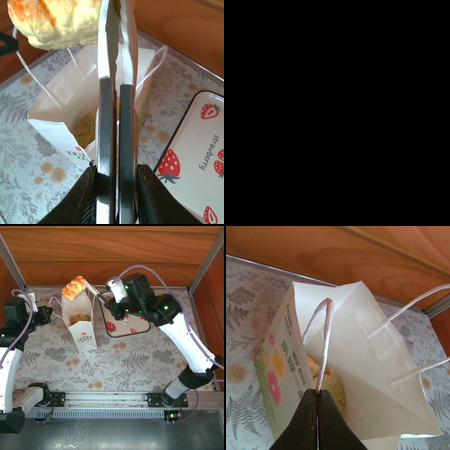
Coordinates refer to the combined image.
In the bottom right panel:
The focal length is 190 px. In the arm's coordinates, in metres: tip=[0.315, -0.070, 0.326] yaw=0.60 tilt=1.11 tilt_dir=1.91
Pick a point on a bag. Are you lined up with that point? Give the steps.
Bag: at (333, 388)
Going straight down, the gripper lands at: (234, 440)
Error right in the picture ≈ 0.145 m
Error up in the picture ≈ 0.085 m
Picture right, in the arm's axes = (cos(yaw), sin(yaw)) = (cos(0.60), sin(0.60)) = (0.825, 0.565)
Picture up, in the arm's axes = (-sin(yaw), cos(yaw)) = (-0.565, 0.825)
Move = error right × picture right + error up × picture up = 0.145 × (0.825, 0.565) + 0.085 × (-0.565, 0.825) = (0.072, 0.152) m
Goal = tip + move = (0.315, -0.070) + (0.072, 0.152) = (0.387, 0.082) m
Length of the move = √(0.072² + 0.152²) = 0.168 m
Lined up (within 0.02 m)? 0.168 ≥ 0.02, so no
